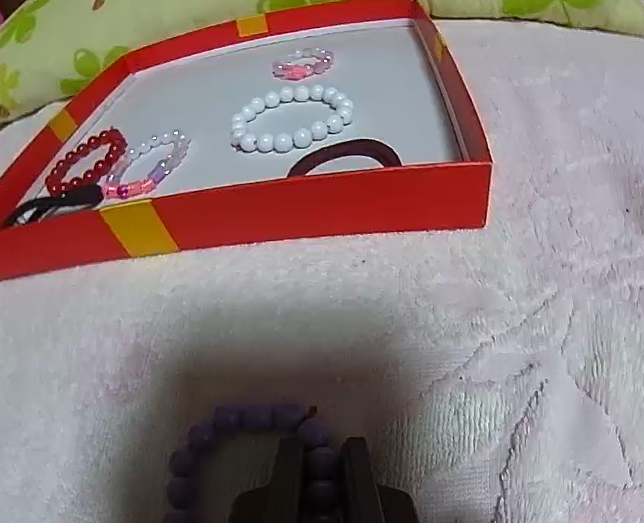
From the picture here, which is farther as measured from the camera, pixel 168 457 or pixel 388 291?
pixel 388 291

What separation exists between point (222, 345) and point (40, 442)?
80 mm

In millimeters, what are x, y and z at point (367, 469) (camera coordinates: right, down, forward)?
(11, 48, 99)

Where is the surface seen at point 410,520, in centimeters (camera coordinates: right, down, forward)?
(1.8, 5.2, 8.2)

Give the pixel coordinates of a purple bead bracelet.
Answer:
[188, 455]

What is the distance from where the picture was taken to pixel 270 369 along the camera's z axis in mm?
144

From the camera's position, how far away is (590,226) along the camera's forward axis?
171mm

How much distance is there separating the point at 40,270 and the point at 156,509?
0.488ft

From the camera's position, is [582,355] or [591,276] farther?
[591,276]

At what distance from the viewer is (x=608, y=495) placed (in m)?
0.096

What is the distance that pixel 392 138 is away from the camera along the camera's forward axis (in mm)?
222

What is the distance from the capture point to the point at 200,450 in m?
0.126

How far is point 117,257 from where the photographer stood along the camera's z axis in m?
0.196

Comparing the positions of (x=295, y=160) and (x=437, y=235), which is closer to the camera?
(x=437, y=235)

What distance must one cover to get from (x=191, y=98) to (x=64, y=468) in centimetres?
25.8

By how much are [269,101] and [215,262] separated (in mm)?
122

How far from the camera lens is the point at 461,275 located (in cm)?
15.9

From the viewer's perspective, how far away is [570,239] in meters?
0.167
